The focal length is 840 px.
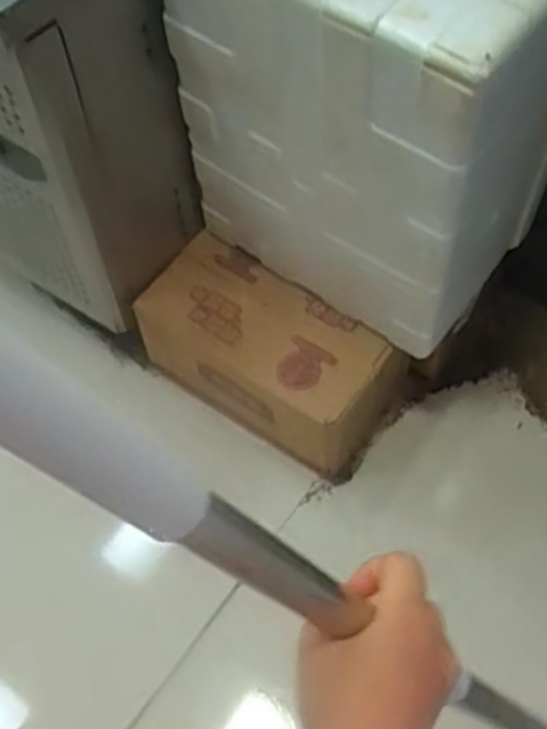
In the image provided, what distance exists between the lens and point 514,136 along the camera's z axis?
3.403 ft

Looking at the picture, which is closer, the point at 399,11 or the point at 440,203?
the point at 399,11

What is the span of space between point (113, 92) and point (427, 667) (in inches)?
34.17

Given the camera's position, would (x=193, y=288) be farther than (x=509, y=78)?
Yes

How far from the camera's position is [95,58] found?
3.310 ft

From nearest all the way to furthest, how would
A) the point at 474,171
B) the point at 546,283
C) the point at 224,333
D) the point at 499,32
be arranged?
the point at 499,32 → the point at 474,171 → the point at 224,333 → the point at 546,283

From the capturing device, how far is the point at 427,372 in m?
1.55

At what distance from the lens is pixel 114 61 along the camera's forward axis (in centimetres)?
103.6

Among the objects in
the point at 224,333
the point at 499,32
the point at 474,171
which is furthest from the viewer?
the point at 224,333

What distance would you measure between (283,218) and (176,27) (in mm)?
332

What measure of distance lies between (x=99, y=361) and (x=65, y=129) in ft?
1.46

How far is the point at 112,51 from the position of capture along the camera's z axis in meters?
1.02

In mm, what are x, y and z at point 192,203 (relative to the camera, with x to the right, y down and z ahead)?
(-134, -269, 1395)

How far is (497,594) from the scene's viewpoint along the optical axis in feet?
4.67

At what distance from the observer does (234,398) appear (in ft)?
4.63

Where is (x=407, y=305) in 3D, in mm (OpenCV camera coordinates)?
(191, -86, 1185)

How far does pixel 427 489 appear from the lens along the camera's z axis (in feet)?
4.90

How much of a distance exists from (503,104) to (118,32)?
466 mm

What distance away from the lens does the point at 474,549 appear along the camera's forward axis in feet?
4.76

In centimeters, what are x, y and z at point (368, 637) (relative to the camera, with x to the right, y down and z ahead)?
(4.9, 13.8, 43.7)

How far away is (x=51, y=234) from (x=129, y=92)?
0.947ft

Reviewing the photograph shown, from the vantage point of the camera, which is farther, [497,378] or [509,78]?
[497,378]

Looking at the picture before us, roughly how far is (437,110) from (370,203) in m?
0.24
